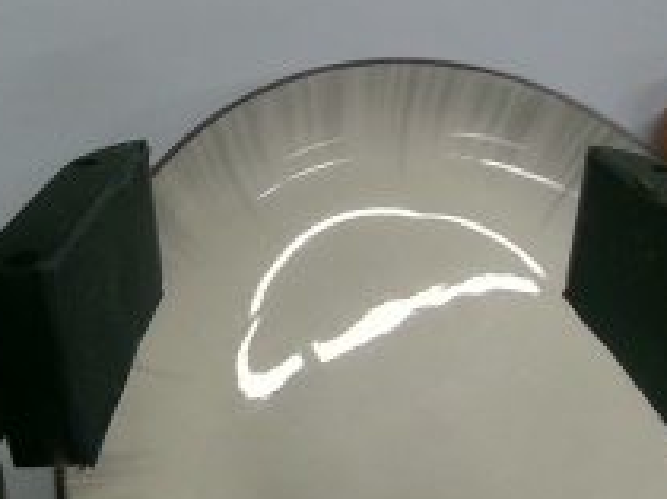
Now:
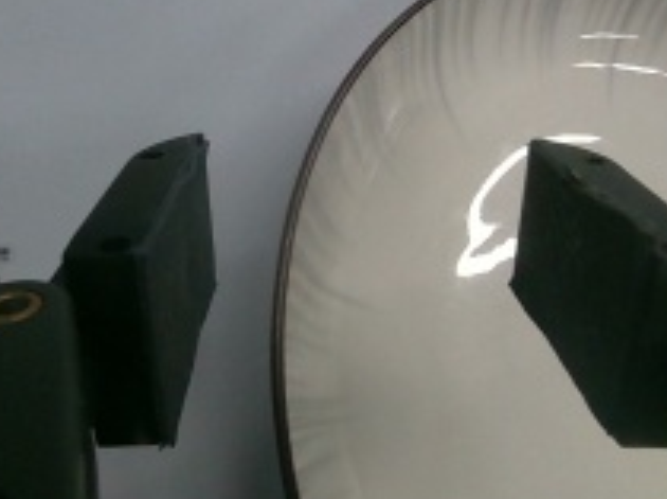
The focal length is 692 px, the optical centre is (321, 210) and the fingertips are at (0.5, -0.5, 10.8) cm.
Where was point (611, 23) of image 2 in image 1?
[392, 121]
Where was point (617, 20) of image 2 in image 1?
[397, 118]
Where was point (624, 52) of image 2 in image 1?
[410, 142]
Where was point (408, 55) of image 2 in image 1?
[198, 161]
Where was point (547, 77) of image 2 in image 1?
[342, 168]
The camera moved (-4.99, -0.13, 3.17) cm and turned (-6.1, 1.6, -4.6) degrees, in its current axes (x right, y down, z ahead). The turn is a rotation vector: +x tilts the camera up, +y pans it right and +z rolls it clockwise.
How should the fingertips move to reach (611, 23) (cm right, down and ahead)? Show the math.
Match in image 1: (392, 121)
Lens distortion: small
With the camera's turn undone = (392, 121) rotated by (6.1, -1.6, 4.6) degrees = (384, 51)
Disparity in x = 384 - 611 = -227 px
Pixels from centre = 384 - 321 = 63 px
Depth = (focal length * move right - pixels from centre * move ahead) / disparity = (692 * (-4.99) - 63 * 3.17) / (-227) = (-3453.08 - 199.71) / (-227) = -3652.79 / (-227) = 16.1 cm
Right of the camera = (x - centre x) * depth / focal length = (611 - 321) * 16.1 / 692 = 6.7 cm
Down from the camera = (y - centre y) * depth / focal length = (23 - 210) * 16.1 / 692 = -4.4 cm
From the fingertips = (right, down, depth) - fingertips = (6.7, -4.4, 16.1) - (0.5, -0.5, 10.8) = (6.2, -3.9, 5.3) cm
Between the fingers? no
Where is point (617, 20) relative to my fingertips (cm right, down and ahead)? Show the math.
Match in image 1: (397, 118)
Lens distortion: small
With the camera's turn undone = (397, 118) rotated by (6.1, -1.6, 4.6) degrees = (389, 48)
Disparity in x = 389 - 617 = -228 px
Pixels from centre = 389 - 321 = 68 px
Depth = (focal length * move right - pixels from centre * move ahead) / disparity = (692 * (-4.99) - 68 * 3.17) / (-228) = (-3453.08 - 215.56) / (-228) = -3668.64 / (-228) = 16.1 cm
Right of the camera = (x - centre x) * depth / focal length = (617 - 321) * 16.1 / 692 = 6.9 cm
Down from the camera = (y - centre y) * depth / focal length = (20 - 210) * 16.1 / 692 = -4.4 cm
From the fingertips = (right, down, depth) - fingertips = (6.9, -4.4, 16.1) - (0.5, -0.5, 10.8) = (6.4, -3.9, 5.3) cm
Between the fingers? no
